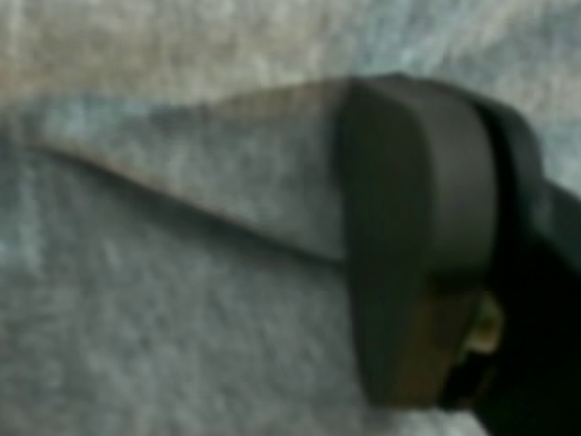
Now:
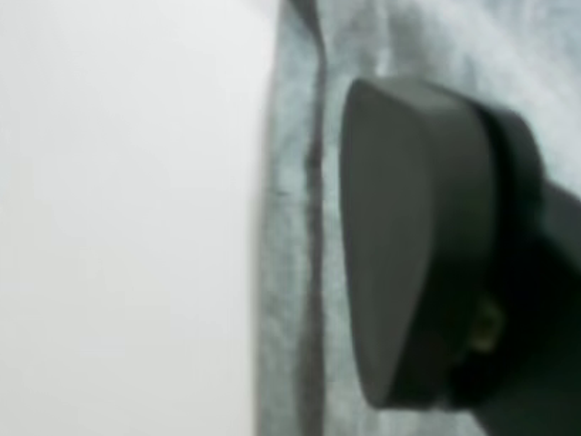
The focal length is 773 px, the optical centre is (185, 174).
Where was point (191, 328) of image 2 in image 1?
out of view
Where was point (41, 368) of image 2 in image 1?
out of view
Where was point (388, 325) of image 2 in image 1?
on the gripper
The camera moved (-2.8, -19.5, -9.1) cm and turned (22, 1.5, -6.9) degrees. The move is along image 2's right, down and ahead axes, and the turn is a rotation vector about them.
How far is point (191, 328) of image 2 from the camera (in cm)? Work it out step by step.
In image 1: out of view, so can't triangulate
Estimated depth ≈ 23.0 cm
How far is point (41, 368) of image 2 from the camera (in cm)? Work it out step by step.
In image 1: out of view, so can't triangulate
Estimated depth ≈ 23.1 cm
